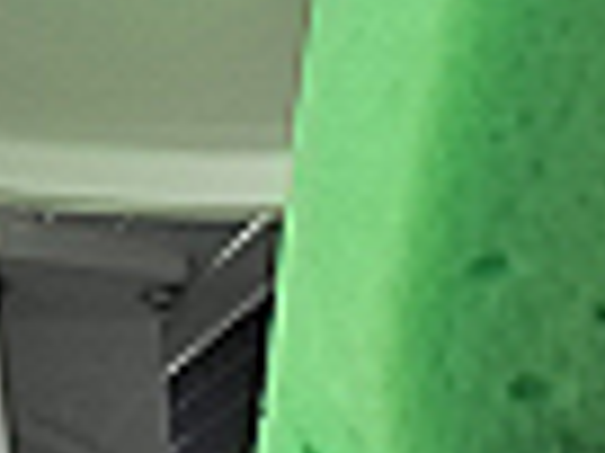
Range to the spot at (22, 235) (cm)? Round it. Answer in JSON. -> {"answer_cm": 78}
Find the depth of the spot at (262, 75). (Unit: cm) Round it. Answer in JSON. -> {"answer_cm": 23}
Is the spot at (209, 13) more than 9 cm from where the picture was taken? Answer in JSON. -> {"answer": true}
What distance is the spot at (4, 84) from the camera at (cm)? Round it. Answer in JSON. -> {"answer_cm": 21}
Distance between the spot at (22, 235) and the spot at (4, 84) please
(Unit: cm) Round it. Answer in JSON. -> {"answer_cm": 60}
